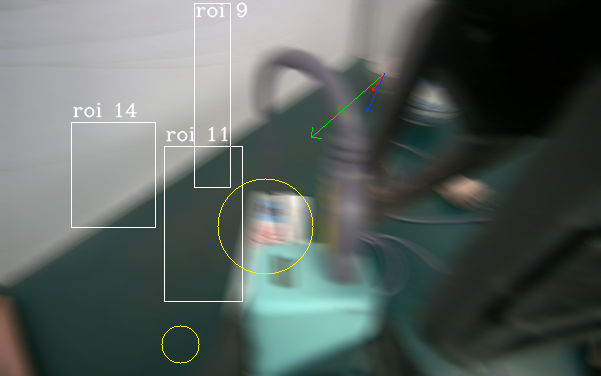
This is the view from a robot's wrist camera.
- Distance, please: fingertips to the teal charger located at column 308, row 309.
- about 4.2 centimeters
